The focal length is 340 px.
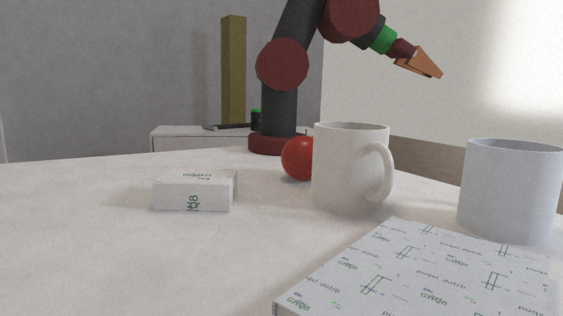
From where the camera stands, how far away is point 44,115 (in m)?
2.10

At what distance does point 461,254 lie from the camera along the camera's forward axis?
0.840 feet

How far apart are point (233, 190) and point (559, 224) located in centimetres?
36.0

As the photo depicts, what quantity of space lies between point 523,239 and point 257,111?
1452 millimetres

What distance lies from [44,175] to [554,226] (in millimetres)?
652

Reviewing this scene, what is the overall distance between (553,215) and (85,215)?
45.8 centimetres

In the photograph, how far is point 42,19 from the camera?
6.626 ft

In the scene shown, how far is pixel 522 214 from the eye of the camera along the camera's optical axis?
1.004 feet

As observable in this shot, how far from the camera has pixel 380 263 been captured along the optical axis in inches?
9.43

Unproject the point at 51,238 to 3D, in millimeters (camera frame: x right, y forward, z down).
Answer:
(-203, 297, 71)

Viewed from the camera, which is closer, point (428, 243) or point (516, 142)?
point (428, 243)

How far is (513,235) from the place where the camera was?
1.022 feet

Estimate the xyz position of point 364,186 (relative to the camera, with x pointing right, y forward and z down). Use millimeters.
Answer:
(91, 370, 31)

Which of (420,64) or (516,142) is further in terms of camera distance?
(420,64)

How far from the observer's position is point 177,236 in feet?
1.01

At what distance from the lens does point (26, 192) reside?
0.42 meters

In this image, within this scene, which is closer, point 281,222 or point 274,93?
point 281,222
